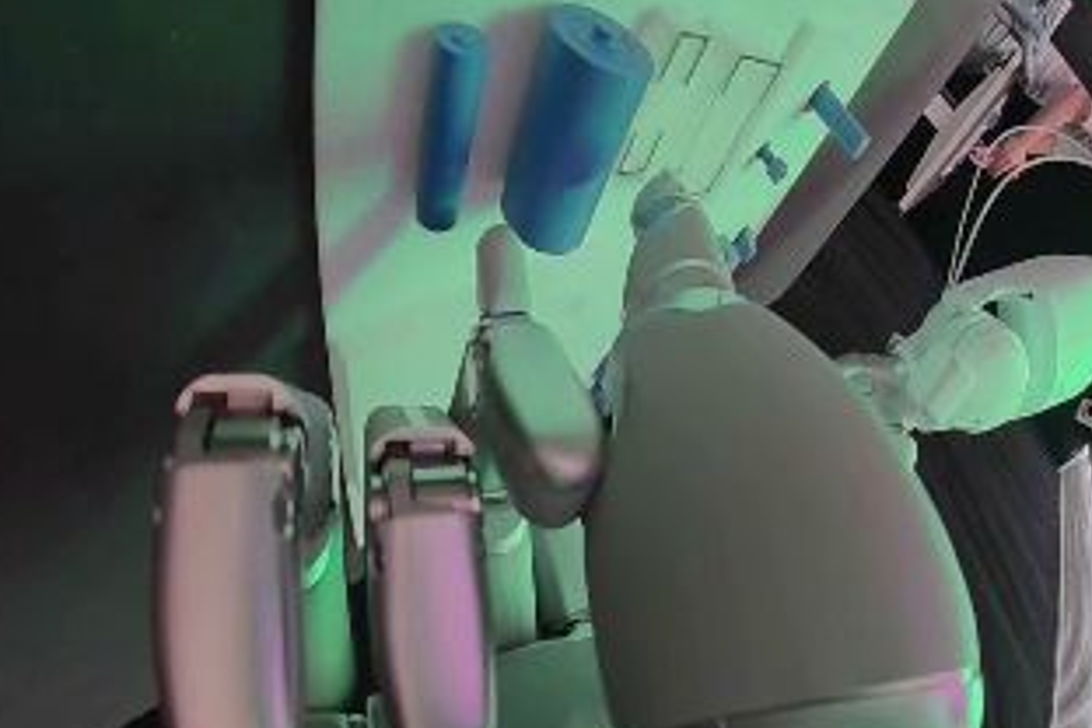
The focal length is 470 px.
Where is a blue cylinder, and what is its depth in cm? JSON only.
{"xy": [586, 78], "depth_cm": 11.6}
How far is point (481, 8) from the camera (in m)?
0.108
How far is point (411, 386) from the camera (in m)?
0.215
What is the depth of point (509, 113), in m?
0.142
